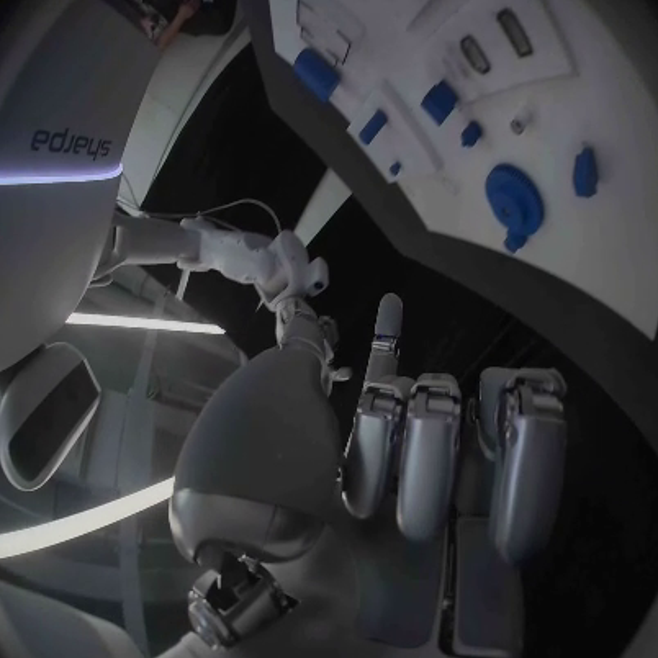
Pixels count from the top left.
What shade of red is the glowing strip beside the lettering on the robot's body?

Purple

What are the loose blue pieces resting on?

A white table

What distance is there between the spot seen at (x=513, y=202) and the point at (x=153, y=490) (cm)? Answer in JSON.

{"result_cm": 156.4}

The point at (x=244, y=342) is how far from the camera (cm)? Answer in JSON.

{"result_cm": 154.5}

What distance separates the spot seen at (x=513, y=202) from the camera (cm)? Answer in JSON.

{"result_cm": 14.7}

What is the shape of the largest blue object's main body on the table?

Round

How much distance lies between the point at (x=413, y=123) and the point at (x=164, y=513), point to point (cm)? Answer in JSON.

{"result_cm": 222.9}

